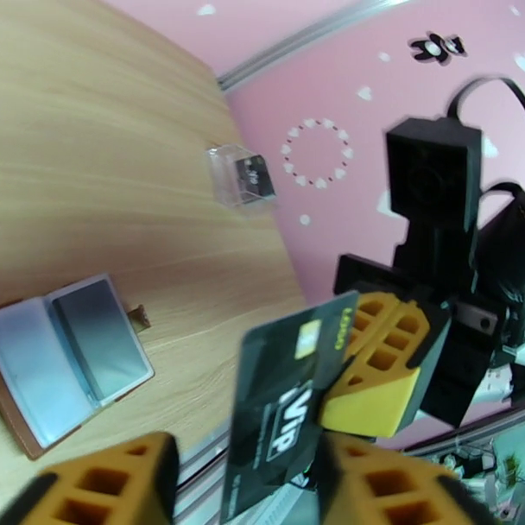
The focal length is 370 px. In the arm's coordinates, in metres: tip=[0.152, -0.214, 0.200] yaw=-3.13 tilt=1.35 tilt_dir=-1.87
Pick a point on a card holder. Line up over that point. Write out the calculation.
Card holder: at (60, 354)
Going straight down, the gripper lands at: (236, 449)
Offset right in the picture ~ 0.021 m (measured in the arm's xy plane; from this camera angle, the point appears left of the landing spot)
Offset up in the picture ~ 0.085 m
Picture right, in the arm's axes = (cos(yaw), sin(yaw)) = (cos(-3.13), sin(-3.13)) = (-1.000, -0.012)
Picture up, in the arm's axes = (-sin(yaw), cos(yaw)) = (0.012, -1.000)
Move = offset right * picture right + offset up * picture up = 0.021 * (-1.000, -0.012) + 0.085 * (0.012, -1.000) = (-0.020, -0.085) m
Target = tip + move = (0.152, -0.214) + (-0.020, -0.085) = (0.132, -0.299) m
Distance to move = sqrt((-0.020)**2 + (-0.085)**2) = 0.087 m
Already lined up (within 0.02 m)? 0.087 >= 0.02, so no
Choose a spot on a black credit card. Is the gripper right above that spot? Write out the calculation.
Black credit card: at (291, 356)
Going straight down, the gripper lands at: (236, 449)
Offset right in the picture ~ -0.002 m
Offset up in the picture ~ 0.024 m
Picture right, in the arm's axes = (cos(yaw), sin(yaw)) = (cos(-3.13), sin(-3.13)) = (-1.000, -0.012)
Picture up, in the arm's axes = (-sin(yaw), cos(yaw)) = (0.012, -1.000)
Move = offset right * picture right + offset up * picture up = -0.002 * (-1.000, -0.012) + 0.024 * (0.012, -1.000) = (0.002, -0.024) m
Target = tip + move = (0.152, -0.214) + (0.002, -0.024) = (0.154, -0.238) m
Distance to move = sqrt(0.002**2 + (-0.024)**2) = 0.024 m
Lined up (within 0.02 m)? 0.024 >= 0.02, so no
